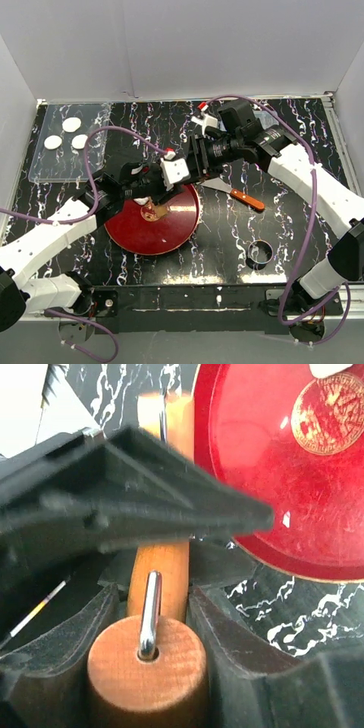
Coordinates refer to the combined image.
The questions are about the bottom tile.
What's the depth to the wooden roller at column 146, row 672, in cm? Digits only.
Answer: 8.8
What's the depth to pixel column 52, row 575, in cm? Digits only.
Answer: 15.2
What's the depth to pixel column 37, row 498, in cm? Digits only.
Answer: 12.0
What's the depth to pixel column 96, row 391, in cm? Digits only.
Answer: 57.7
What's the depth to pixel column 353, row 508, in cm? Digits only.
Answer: 32.7
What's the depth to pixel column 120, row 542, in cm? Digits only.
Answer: 13.4
